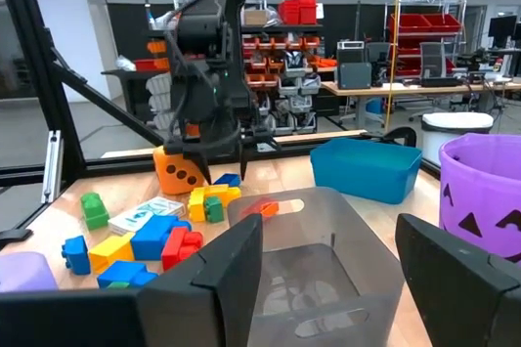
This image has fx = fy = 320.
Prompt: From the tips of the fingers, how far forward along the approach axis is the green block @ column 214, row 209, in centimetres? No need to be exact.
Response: Approx. 33 centimetres.

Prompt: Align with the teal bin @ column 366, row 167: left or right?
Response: That's right.

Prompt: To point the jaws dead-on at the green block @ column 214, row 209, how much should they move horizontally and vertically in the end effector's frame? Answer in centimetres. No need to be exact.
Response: Move the gripper 14 centimetres to the left and 17 centimetres down.

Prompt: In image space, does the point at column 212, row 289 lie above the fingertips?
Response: No.

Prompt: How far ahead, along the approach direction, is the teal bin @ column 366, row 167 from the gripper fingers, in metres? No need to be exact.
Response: 0.40 metres.

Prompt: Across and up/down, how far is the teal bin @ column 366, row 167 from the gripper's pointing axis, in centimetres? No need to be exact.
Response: In the gripper's frame, pointing the fingers straight at the teal bin @ column 366, row 167 calls for a shift of 10 centimetres to the right and 12 centimetres down.

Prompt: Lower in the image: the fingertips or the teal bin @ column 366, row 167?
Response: In the image, the fingertips appear lower than the teal bin @ column 366, row 167.

